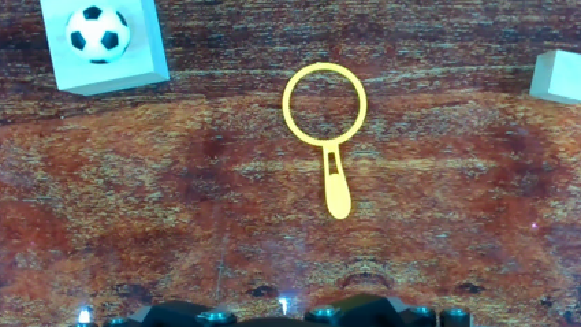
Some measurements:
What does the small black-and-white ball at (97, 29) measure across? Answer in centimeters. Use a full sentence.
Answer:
The true width of the small black-and-white ball at (97, 29) is 3.3 cm.
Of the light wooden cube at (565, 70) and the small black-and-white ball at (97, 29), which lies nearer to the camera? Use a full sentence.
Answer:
In this photo, of the light wooden cube at (565, 70) and the small black-and-white ball at (97, 29), the one closer to the camera is the small black-and-white ball.
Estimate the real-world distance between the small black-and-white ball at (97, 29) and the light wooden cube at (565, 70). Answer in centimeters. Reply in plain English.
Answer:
Straight-line distance, the small black-and-white ball at (97, 29) to the light wooden cube at (565, 70): 30.0 cm.
